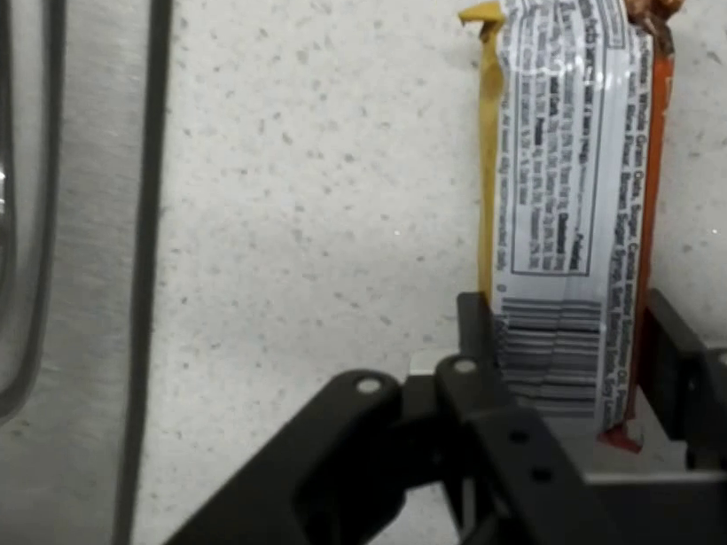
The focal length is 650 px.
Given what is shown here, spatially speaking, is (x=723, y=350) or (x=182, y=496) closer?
(x=723, y=350)

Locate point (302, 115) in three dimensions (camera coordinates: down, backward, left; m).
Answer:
(-0.045, -0.190, 0.017)

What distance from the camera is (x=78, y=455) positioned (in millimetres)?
239

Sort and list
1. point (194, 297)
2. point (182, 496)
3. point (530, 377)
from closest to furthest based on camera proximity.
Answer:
point (530, 377) → point (194, 297) → point (182, 496)

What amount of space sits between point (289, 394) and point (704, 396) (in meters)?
0.14

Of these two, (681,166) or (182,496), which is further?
(182,496)

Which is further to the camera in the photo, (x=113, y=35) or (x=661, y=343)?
(x=113, y=35)

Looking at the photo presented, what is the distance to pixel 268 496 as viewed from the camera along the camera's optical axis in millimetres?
95

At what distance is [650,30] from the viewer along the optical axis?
0.14 meters

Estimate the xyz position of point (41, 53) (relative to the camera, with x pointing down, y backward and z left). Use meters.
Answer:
(-0.061, -0.195, 0.089)

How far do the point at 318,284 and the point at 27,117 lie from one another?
9.6 centimetres

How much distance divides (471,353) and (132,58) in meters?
0.13

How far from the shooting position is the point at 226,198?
203mm

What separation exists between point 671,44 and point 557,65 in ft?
0.09

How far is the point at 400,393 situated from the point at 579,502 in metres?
0.05

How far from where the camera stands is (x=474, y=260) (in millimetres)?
193

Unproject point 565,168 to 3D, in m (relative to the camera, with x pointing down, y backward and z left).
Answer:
(-0.024, -0.144, -0.046)

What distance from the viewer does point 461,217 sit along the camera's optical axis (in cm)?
19.0

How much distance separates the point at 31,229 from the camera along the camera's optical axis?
21.2cm

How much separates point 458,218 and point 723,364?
89mm

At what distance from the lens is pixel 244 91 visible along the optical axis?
192 millimetres

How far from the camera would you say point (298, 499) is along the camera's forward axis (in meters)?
0.09

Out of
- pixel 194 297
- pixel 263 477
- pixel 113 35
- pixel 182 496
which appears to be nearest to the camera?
pixel 263 477
